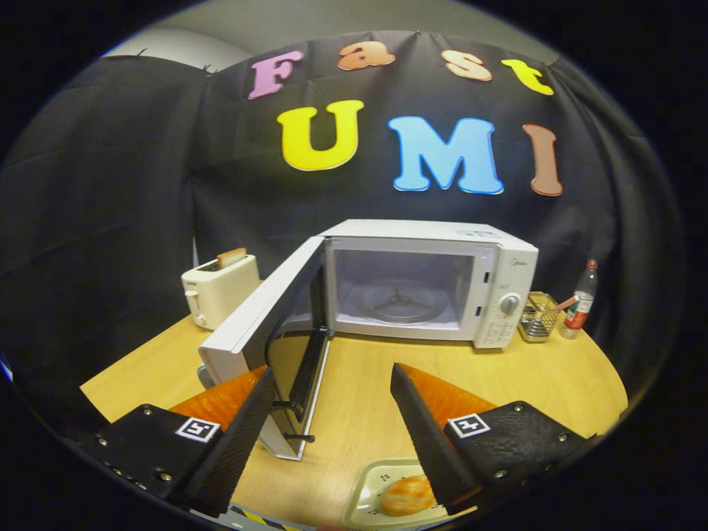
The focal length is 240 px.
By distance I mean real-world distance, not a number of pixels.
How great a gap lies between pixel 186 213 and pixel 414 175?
34.65 inches

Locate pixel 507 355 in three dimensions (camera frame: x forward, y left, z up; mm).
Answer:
(383, -316, -200)

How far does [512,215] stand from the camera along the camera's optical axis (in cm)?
62.7

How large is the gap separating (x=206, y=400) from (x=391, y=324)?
1.343ft

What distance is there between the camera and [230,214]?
82.3 centimetres

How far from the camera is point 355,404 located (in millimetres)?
302

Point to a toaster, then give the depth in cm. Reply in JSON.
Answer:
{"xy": [219, 295], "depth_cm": 48.5}

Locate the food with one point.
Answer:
(405, 495)

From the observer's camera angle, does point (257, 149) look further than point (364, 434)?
Yes

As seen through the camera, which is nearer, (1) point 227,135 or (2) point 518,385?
(2) point 518,385

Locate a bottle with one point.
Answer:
[584,302]

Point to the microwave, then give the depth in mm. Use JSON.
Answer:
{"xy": [429, 287], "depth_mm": 591}

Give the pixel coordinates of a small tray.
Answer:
[363,494]

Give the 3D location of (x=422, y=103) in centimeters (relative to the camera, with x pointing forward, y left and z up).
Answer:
(58.8, -23.6, 60.2)

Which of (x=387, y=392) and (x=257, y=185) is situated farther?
(x=257, y=185)

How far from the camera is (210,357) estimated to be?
11.9 cm

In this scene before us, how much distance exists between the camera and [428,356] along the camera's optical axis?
407 millimetres

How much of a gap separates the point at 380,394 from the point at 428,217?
1.906 feet

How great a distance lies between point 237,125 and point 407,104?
0.643 metres

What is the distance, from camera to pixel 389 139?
65.7cm

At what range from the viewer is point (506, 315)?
0.368m

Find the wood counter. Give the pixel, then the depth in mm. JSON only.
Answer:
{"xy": [363, 413], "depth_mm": 283}

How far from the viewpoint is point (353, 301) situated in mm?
544
